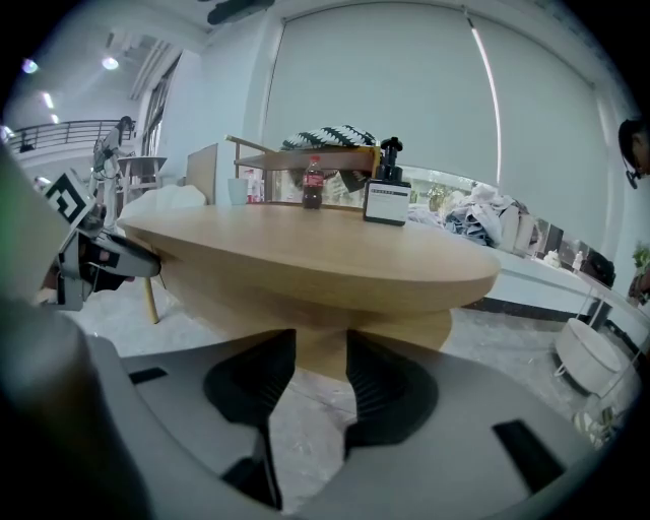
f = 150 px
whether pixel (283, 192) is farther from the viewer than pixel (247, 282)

yes

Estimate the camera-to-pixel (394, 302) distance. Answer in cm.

From the lens, pixel (394, 302) is about 7.0 cm away.

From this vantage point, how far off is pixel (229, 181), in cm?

From the viewpoint of this photo, pixel (229, 181) is 48.3 cm away.

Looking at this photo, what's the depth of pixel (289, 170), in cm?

The range from the camera to pixel (289, 170) is 84.4 cm.

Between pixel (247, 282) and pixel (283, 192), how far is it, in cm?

A straight line from pixel (283, 192) to pixel (247, 282) would be 151.1 cm long.

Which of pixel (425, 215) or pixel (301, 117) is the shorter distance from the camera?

Comparing pixel (425, 215) with pixel (301, 117), the nearer to the camera is pixel (425, 215).

